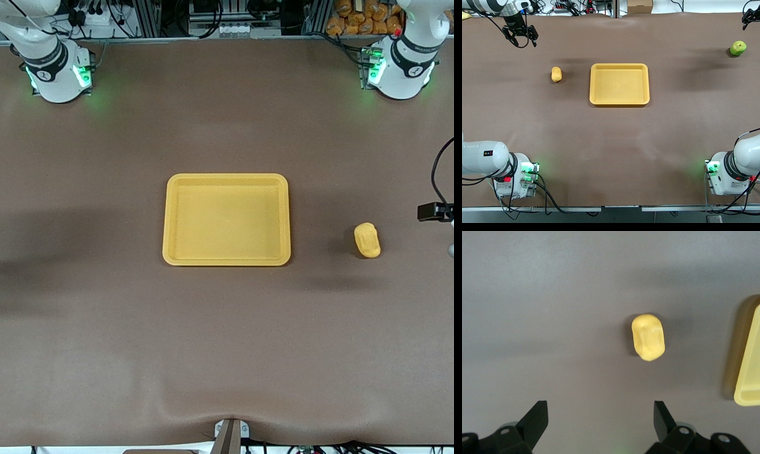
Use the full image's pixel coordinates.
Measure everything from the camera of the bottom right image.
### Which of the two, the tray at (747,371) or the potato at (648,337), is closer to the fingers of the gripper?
the potato

